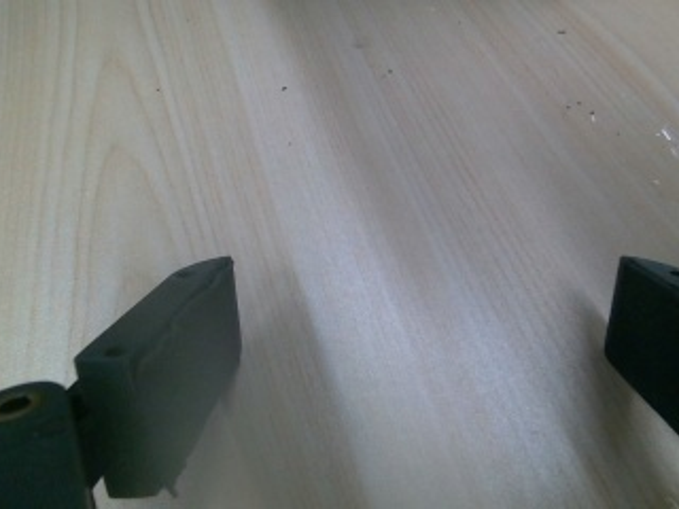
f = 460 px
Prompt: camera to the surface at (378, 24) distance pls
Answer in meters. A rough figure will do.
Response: 0.16 m.

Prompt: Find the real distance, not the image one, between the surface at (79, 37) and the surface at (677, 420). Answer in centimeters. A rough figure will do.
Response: 20 cm.

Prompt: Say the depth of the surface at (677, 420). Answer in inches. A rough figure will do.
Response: 3 in.

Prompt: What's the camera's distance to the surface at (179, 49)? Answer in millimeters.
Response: 157 mm.

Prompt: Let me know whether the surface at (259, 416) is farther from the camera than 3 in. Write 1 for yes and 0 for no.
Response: 1

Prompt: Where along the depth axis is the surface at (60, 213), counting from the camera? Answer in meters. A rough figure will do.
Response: 0.13 m.

